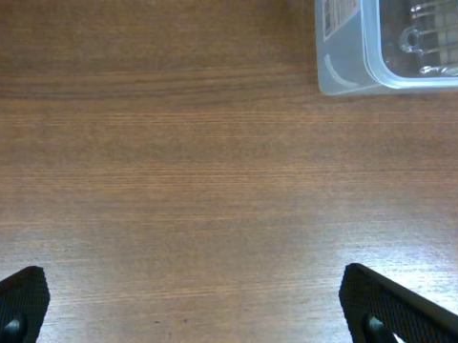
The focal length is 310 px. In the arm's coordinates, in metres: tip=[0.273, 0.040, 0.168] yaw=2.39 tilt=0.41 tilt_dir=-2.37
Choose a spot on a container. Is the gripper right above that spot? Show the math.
Container: pixel (400, 46)
Where the gripper would land: (191, 200)
Offset right in the image ≈ 0.184 m
Offset up in the image ≈ 0.139 m
Image right, in the arm's axes = (cos(yaw), sin(yaw)) = (cos(2.39), sin(2.39)) = (-0.731, 0.683)
Image up, in the arm's axes = (-sin(yaw), cos(yaw)) = (-0.683, -0.731)
Move = offset right × image right + offset up × image up = 0.184 × (-0.731, 0.683) + 0.139 × (-0.683, -0.731) = (-0.229, 0.024) m
New position = tip + move = (0.273, 0.040) + (-0.229, 0.024) = (0.044, 0.064) m
Length of the move = √((-0.229)² + 0.024²) = 0.230 m
Lined up (within 0.02 m)? 0.230 ≥ 0.02, so no
